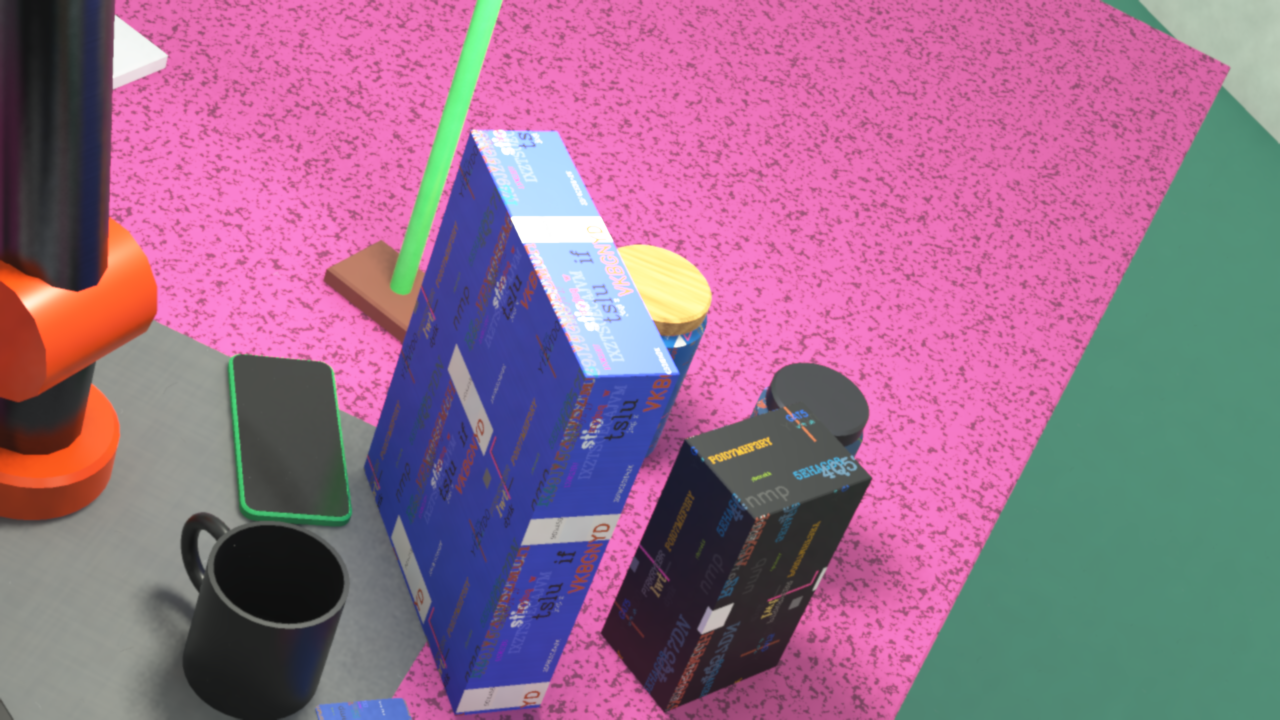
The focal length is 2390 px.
distance from camera to the mug at (266, 588)? Use metres.
1.37 meters.
Give me the depth of the phone at (288, 441). Use metres.
1.49 meters.
depth of the box at (733, 553)
Use metres.
1.34 meters.
Let me know the depth of point (489, 588). Use metres.
1.32 meters.
What is the distance between the camera and point (46, 443)? Use metres.
1.38 meters.
What's the distance to point (789, 532) from the camera position? Use metres.
1.36 meters.
